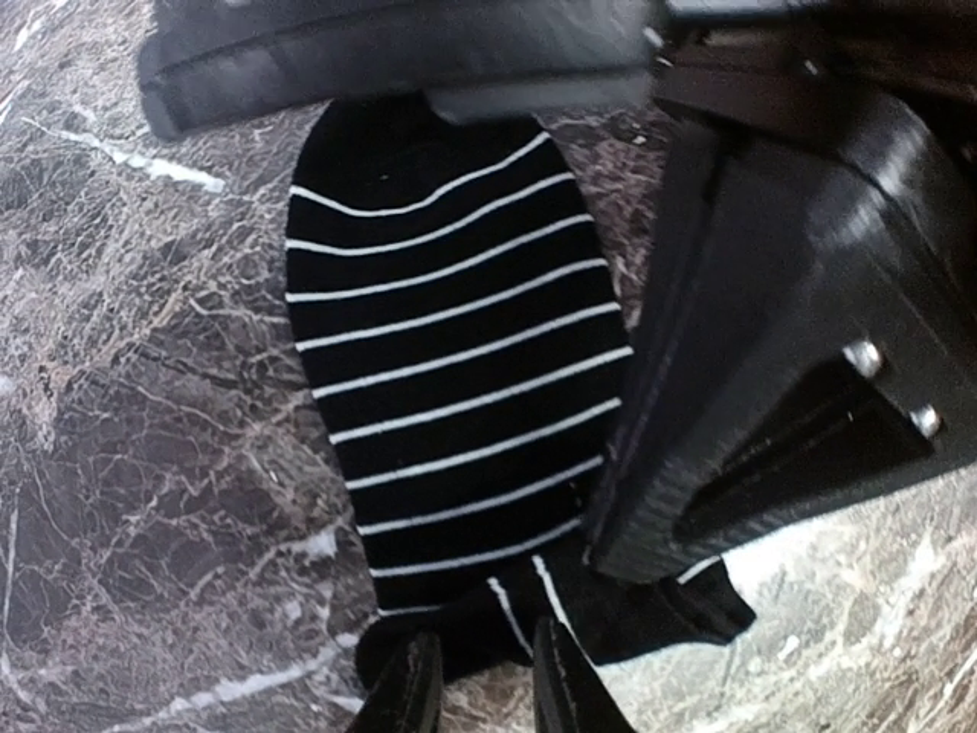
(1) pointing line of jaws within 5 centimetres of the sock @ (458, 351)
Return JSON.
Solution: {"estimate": true}
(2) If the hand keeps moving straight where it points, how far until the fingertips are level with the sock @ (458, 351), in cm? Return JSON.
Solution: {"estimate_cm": 5.2}
